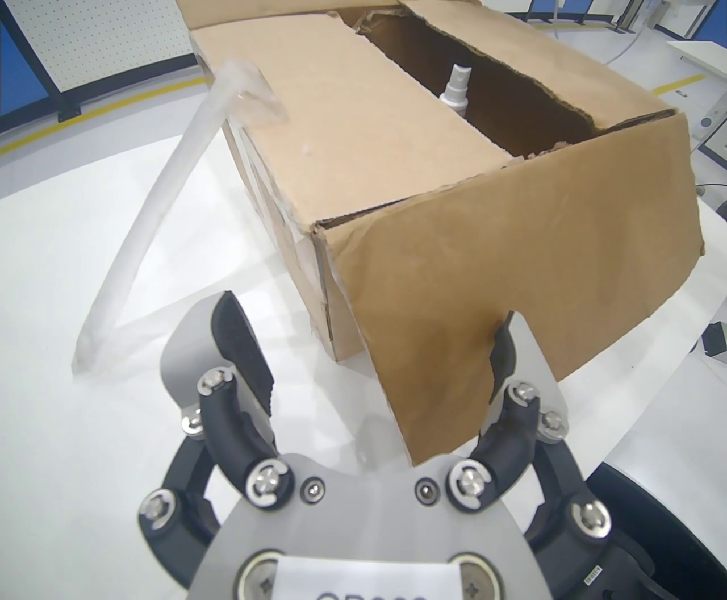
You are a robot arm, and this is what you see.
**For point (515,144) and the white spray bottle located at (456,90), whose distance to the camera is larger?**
Point (515,144) is more distant.

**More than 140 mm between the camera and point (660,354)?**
yes

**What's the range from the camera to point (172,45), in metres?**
Looks like 1.514 m.

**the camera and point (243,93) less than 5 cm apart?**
no

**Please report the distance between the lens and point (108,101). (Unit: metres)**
It's about 1.510 m away.

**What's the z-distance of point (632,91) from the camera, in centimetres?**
18.7 cm, roughly.

